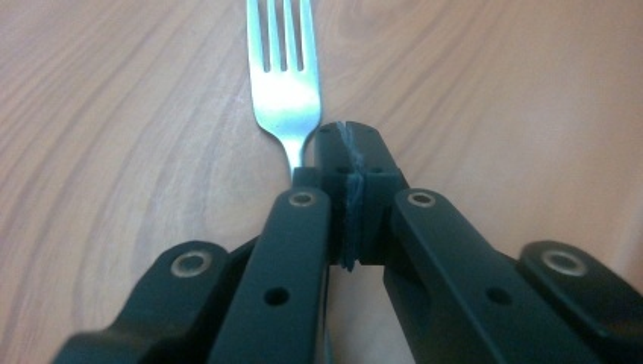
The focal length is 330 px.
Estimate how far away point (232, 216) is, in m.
0.11
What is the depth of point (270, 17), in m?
0.12
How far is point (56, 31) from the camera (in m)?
0.11
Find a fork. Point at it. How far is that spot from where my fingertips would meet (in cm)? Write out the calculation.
Where the fingertips would meet: at (336, 167), depth ≈ 10.8 cm
Fork: at (282, 84), depth ≈ 11.2 cm
Ahead = object depth − fingertip depth = 11.2 − 10.8 = 0.4 cm
Right of the fingertips ≈ -1.8 cm
Down from the fingertips ≈ -2.9 cm
Total distance = √(ahead² + right² + down²) = √(0.4² + (-1.8)² + (-2.9)²) = 3.4 cm
